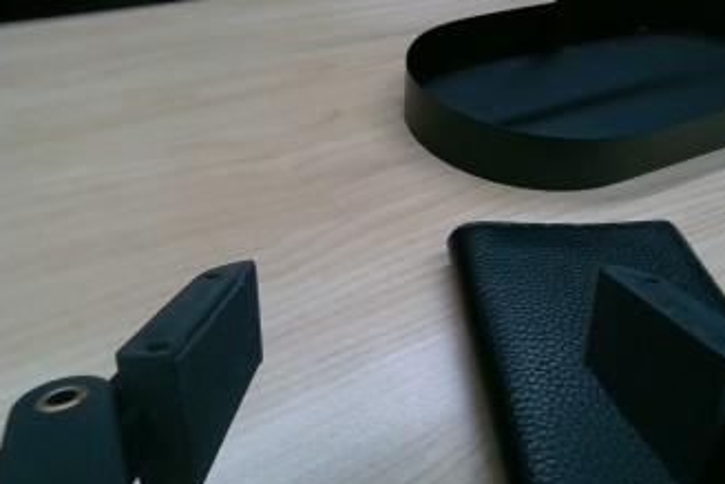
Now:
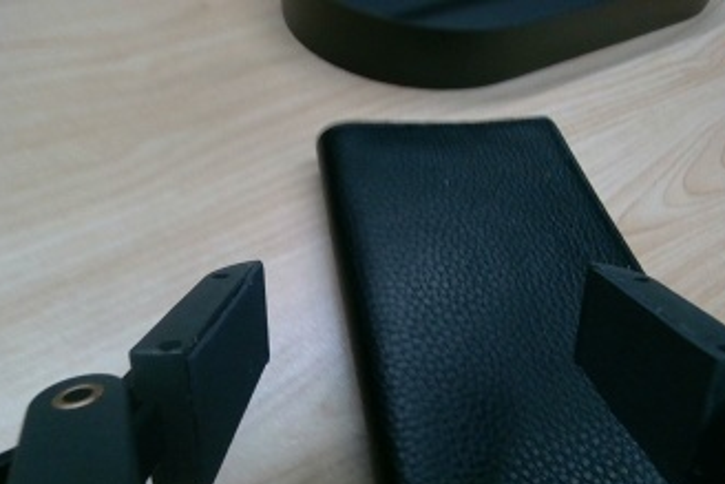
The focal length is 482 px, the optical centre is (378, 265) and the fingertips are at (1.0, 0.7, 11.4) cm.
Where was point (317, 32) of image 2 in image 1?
[438, 137]
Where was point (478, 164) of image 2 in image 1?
[604, 264]
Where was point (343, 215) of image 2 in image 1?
[475, 304]
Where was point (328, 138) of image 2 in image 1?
[458, 235]
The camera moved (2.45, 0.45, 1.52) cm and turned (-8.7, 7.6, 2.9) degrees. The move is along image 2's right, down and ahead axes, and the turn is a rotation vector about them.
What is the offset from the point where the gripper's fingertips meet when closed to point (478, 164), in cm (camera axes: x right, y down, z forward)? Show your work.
Same point in image 1: (604, 264)
Lens distortion: small
With the camera's turn undone = (604, 264) rotated by (8.7, -7.6, -2.9) degrees = (530, 183)
Parallax in x = 530 - 478 = 52 px
Pixels from centre = 530 - 378 = 152 px
Depth = (focal length * move right - pixels from centre * move ahead) / parallax = (482 * 2.45 - 152 * 1.52) / 52 = (1180.9 - 231.04) / 52 = 949.86 / 52 = 18.3 cm
Right of the camera = (x - centre x) * depth / focal length = (478 - 378) * 18.3 / 482 = 3.8 cm
Down from the camera = (y - centre y) * depth / focal length = (164 - 265) * 18.3 / 482 = -3.8 cm
Offset = (right, down, depth) - fingertips = (3.8, -3.8, 18.3) - (1.0, 0.7, 11.4) = (2.8, -4.5, 6.9) cm
Would closing now pinch that exact spot? no
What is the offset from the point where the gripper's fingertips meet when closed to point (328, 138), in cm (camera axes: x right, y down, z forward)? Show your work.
Same point in image 1: (458, 235)
Lens distortion: small
With the camera's turn undone = (458, 235) rotated by (8.7, -7.6, -2.9) degrees = (391, 159)
Parallax in x = 391 - 328 = 63 px
Pixels from centre = 391 - 378 = 13 px
Depth = (focal length * move right - pixels from centre * move ahead) / parallax = (482 * 2.45 - 13 * 1.52) / 63 = (1180.9 - 19.76) / 63 = 1161.14 / 63 = 18.4 cm
Right of the camera = (x - centre x) * depth / focal length = (328 - 378) * 18.4 / 482 = -1.9 cm
Down from the camera = (y - centre y) * depth / focal length = (138 - 265) * 18.4 / 482 = -4.8 cm
Offset = (right, down, depth) - fingertips = (-1.9, -4.8, 18.4) - (1.0, 0.7, 11.4) = (-2.9, -5.5, 7.0) cm
Would closing now pinch that exact spot? no
